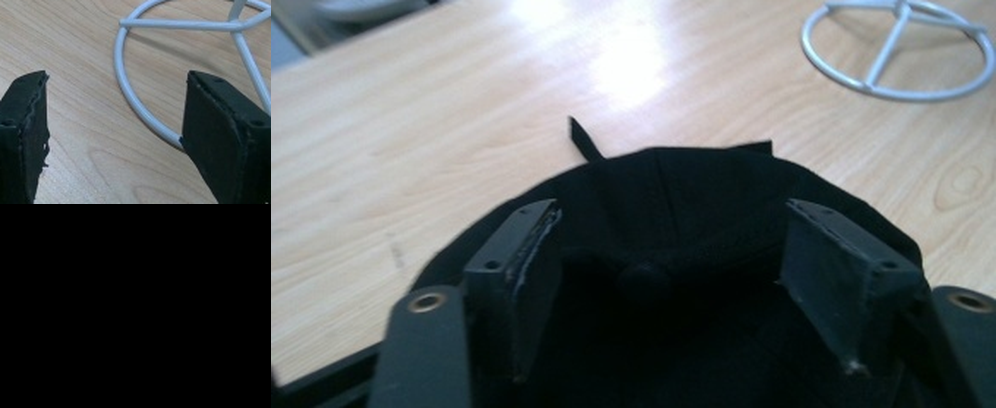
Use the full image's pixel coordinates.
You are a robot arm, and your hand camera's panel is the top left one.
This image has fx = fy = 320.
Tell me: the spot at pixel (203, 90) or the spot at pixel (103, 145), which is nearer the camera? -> The spot at pixel (203, 90).
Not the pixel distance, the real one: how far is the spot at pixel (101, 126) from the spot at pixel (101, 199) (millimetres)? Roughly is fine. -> 38 millimeters.
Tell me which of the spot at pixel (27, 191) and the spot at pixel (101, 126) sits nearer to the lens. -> The spot at pixel (27, 191).
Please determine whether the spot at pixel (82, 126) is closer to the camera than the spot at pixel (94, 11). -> Yes.
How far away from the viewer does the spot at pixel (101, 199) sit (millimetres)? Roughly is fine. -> 154 millimeters.
